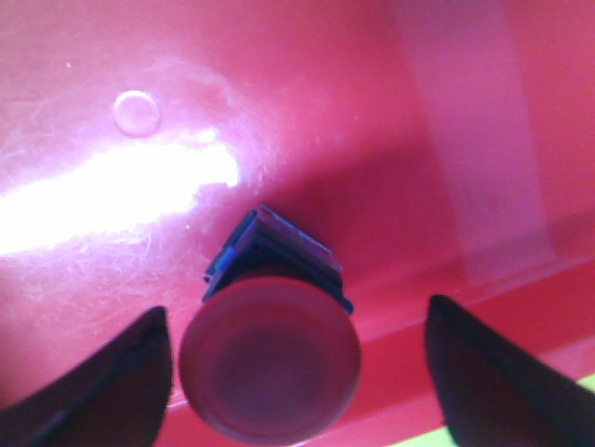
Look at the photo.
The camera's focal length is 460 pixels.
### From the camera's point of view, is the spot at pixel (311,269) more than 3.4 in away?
yep

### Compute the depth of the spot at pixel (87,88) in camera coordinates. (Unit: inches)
6.0 in

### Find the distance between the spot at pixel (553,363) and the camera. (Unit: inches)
5.9 in

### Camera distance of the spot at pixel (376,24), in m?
0.152 m

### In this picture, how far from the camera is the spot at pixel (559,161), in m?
0.165 m

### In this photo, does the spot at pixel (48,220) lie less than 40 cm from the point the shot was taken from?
yep

